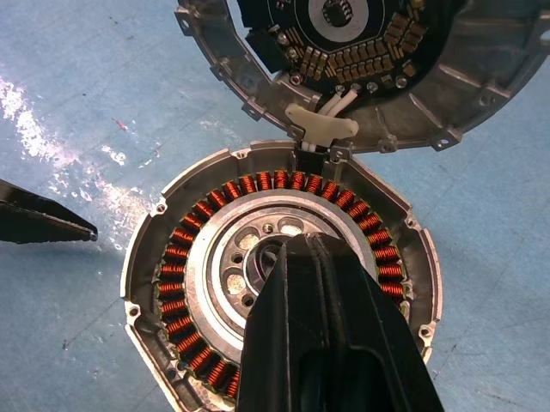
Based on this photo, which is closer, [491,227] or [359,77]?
[359,77]

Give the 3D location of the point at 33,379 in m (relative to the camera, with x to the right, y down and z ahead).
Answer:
(-0.087, 0.064, 0.124)

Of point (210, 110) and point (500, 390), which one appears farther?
point (210, 110)

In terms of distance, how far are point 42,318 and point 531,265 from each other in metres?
0.20

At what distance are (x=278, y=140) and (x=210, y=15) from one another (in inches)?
1.87

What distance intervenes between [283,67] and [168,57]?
0.415 feet

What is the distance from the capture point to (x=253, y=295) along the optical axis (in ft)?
0.36

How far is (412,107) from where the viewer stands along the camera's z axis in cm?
9.6

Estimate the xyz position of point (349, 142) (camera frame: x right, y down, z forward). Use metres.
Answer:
(0.028, -0.022, 0.119)

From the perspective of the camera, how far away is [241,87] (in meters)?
0.12

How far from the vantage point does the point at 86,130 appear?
0.18m

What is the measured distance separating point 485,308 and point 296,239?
8.9cm

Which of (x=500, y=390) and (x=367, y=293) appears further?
(x=500, y=390)

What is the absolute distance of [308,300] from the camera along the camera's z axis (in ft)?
0.22

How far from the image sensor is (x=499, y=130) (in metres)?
0.17

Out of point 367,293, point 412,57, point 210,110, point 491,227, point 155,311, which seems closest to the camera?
point 367,293

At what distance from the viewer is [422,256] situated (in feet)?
0.36

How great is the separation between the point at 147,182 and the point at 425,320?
132 mm

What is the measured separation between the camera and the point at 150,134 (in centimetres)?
17.8

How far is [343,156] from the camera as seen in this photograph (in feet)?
0.40

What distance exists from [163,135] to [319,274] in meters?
0.13

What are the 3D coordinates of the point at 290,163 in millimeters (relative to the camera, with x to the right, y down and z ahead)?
(8, -17, 133)

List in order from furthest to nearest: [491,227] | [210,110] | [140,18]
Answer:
[140,18], [210,110], [491,227]
